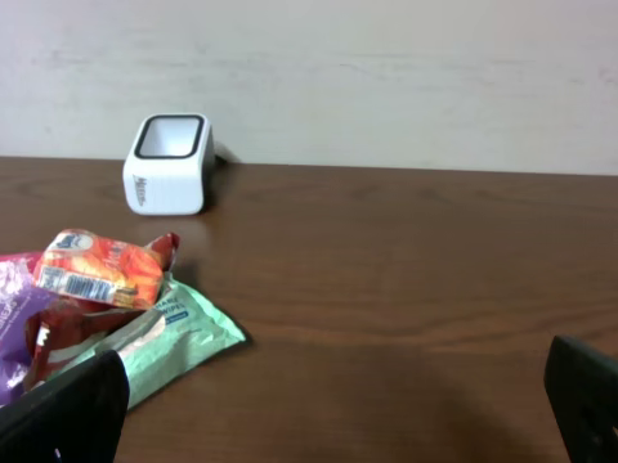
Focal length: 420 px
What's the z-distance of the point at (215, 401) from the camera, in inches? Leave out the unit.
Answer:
10.9
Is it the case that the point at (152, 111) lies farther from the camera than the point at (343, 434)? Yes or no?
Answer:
Yes.
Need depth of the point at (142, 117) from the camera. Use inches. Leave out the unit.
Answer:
23.5
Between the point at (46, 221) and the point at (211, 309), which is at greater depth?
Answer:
point at (46, 221)
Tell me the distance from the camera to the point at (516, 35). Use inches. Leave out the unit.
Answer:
19.5
